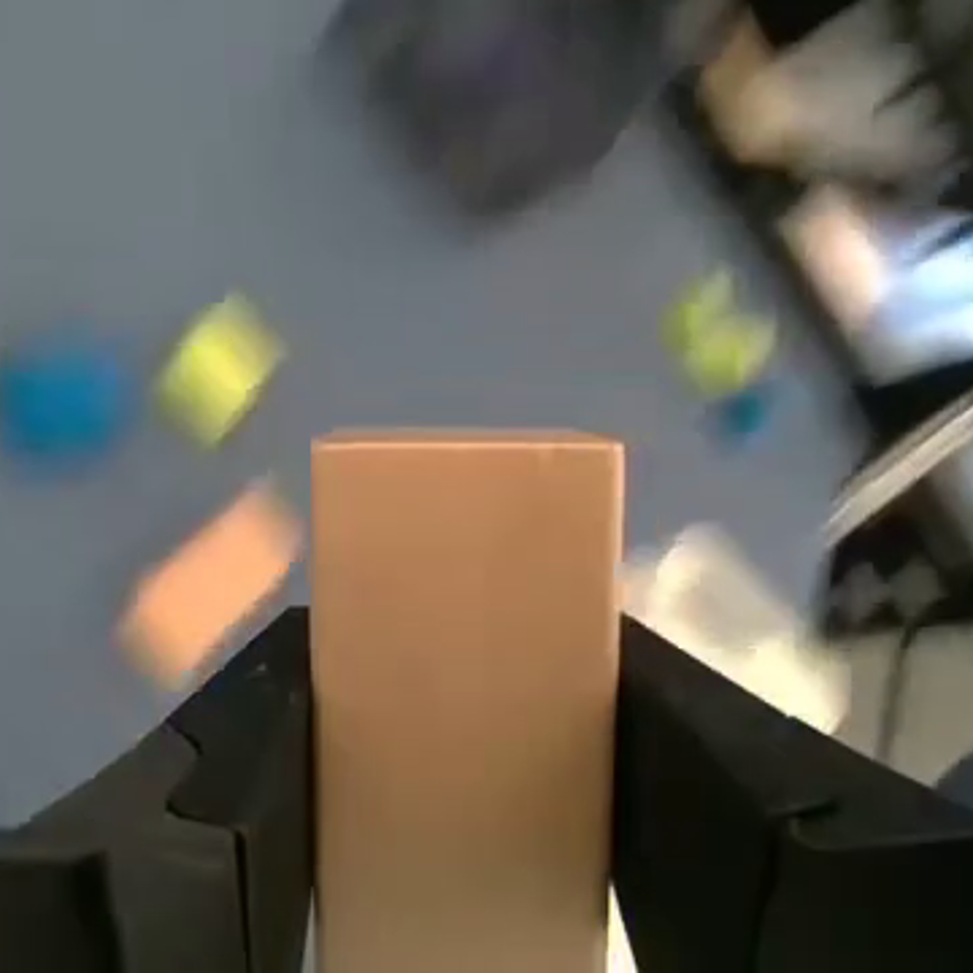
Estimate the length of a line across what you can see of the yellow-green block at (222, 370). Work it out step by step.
Real span ≈ 3.2 cm
Edge pixels: (184, 337), (255, 399)
Span in the image = sqrt((255 - 184)^2 + (399 - 337)^2) = 94 px
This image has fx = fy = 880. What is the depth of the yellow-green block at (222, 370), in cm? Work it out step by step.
Distance from the camera = focal length * real span / span in the image = 880 * 3.2 / 94 = 30.0 cm
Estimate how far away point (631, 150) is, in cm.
52.5
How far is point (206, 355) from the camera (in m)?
0.30
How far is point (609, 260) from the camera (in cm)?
48.8
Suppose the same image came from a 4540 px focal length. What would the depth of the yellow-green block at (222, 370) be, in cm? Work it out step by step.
Distance from the camera = focal length * real span / span in the image = 4540 * 3.2 / 94 = 154.6 cm
